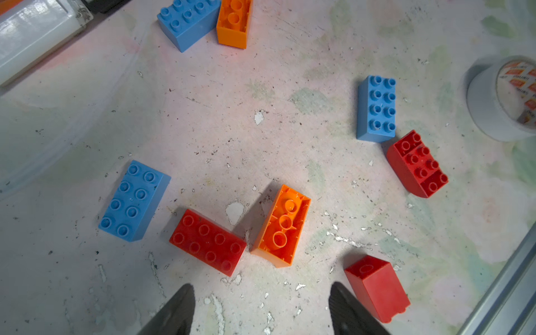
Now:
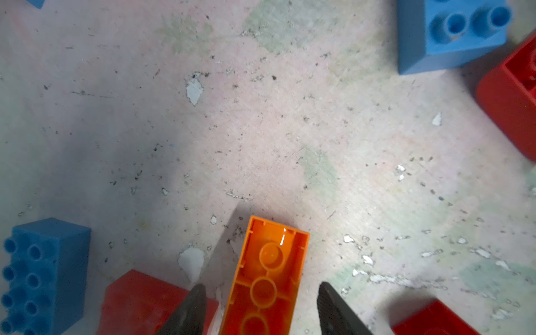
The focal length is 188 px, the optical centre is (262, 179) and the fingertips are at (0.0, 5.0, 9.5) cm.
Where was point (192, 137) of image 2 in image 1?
[252, 140]
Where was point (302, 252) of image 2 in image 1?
[306, 207]
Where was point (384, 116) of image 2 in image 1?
[349, 155]
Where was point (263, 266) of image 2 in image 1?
[286, 210]
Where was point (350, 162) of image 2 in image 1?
[331, 173]
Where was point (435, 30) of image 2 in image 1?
[370, 124]
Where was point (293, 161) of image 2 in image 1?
[303, 166]
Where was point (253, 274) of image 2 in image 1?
[280, 213]
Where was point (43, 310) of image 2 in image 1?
[137, 216]
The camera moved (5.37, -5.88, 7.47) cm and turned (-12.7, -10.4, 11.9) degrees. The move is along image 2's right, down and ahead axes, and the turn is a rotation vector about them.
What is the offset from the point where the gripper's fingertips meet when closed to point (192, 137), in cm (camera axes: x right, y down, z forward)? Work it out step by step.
Same point in image 1: (252, 140)
Lens distortion: small
Corrected for the turn = (252, 140) rotated by (12.7, 10.4, -11.9) degrees = (274, 93)
Disparity in x = 274 - 192 = 82 px
Pixels from centre = 274 - 262 = 12 px
Depth = (focal length * move right - pixels from centre * move ahead) / disparity = (188 * 5.37 - 12 * 7.47) / 82 = (1009.56 - 89.64) / 82 = 919.92 / 82 = 11.2 cm
Right of the camera: about -4.1 cm
Down from the camera: about -2.3 cm
From the fingertips = (right, down, depth) - fingertips = (-4.1, -2.3, 11.2) - (0.0, 5.0, 9.5) = (-4.1, -7.3, 1.7) cm
Would the fingertips close on that exact spot? no
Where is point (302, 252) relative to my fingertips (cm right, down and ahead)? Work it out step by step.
Same point in image 1: (306, 207)
Lens distortion: small
Corrected for the turn = (306, 207) rotated by (12.7, 10.4, -11.9) degrees = (345, 152)
Disparity in y = 152 - 252 = -100 px
Pixels from centre = 152 - 179 = -27 px
Depth = (focal length * move down - pixels from centre * move ahead) / disparity = (188 * (-5.88) - (-27) * 7.47) / (-100) = (-1105.44 - (-201.69)) / (-100) = -903.75 / (-100) = 9.0 cm
Right of the camera: about 2.0 cm
Down from the camera: about 3.3 cm
From the fingertips = (right, down, depth) - fingertips = (2.0, 3.3, 9.0) - (0.0, 5.0, 9.5) = (2.0, -1.7, -0.5) cm
Would the fingertips close on that exact spot? maybe
